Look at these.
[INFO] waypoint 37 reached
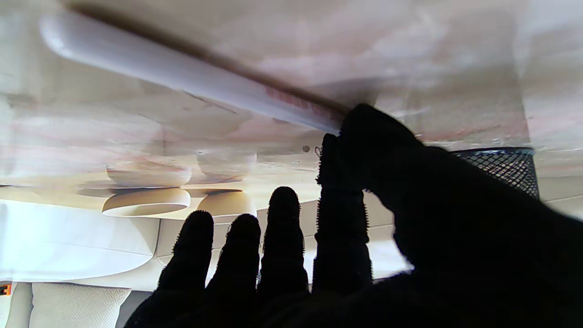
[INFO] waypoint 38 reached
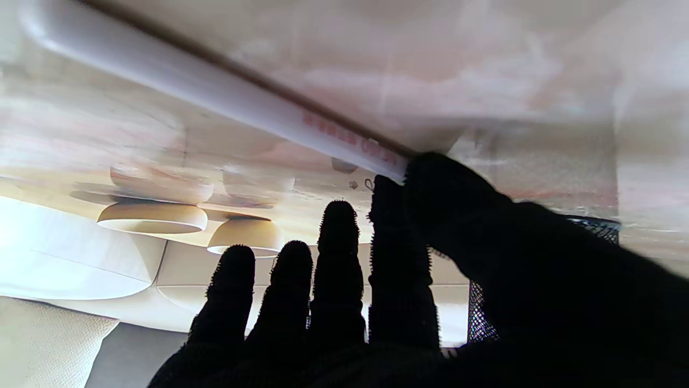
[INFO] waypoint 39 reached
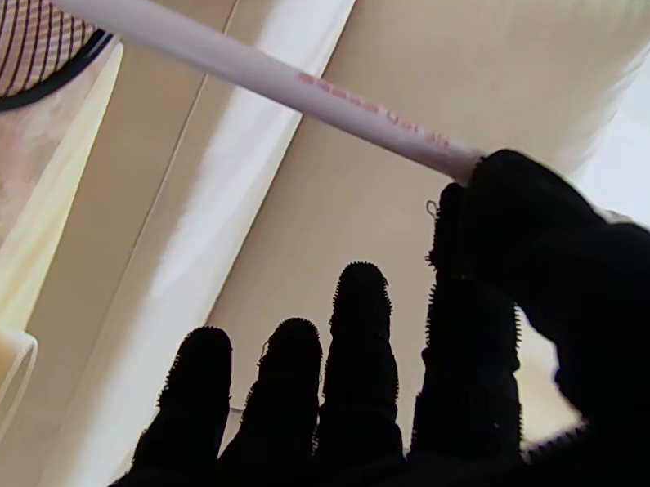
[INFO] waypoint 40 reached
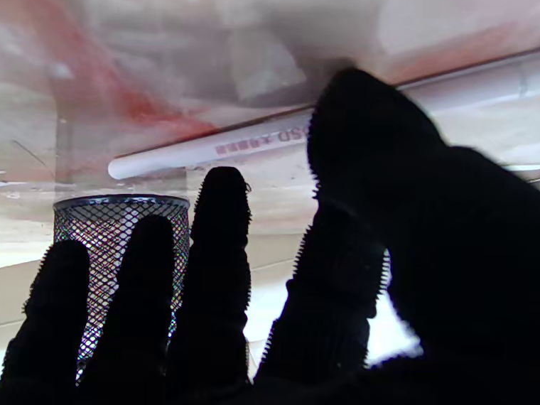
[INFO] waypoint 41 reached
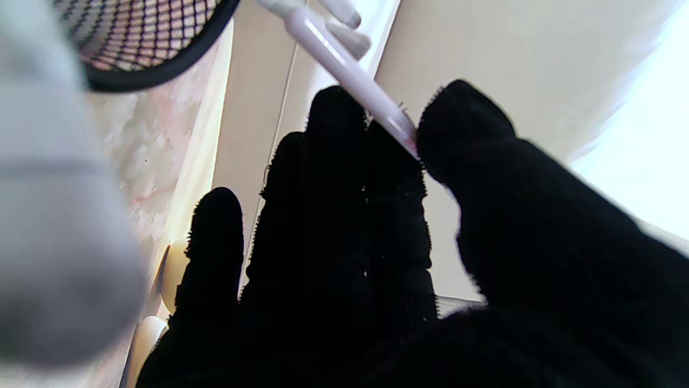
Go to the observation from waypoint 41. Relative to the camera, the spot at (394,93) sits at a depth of 27.6 cm.
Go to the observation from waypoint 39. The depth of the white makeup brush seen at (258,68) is 9.6 cm.
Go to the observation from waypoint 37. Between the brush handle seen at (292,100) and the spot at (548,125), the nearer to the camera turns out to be the brush handle seen at (292,100).
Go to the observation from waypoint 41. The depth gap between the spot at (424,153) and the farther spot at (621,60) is 16.7 cm.
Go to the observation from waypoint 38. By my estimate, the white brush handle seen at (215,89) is 5.6 cm from the camera.
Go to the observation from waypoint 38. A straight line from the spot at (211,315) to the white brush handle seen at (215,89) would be 9.8 cm long.
